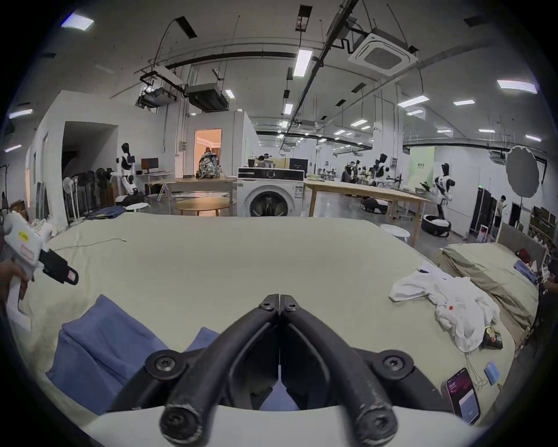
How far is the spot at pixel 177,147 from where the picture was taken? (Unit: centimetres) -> I'd estimate 492.0 cm.
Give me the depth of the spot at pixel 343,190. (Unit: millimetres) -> Roughly 1453 mm.
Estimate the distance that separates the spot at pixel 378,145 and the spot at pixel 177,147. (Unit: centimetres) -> Just about 765.7 cm.
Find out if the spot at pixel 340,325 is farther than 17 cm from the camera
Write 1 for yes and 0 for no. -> 1
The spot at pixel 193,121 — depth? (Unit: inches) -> Maybe 203.1 in.
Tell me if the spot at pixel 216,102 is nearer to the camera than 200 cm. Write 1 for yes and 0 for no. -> 0
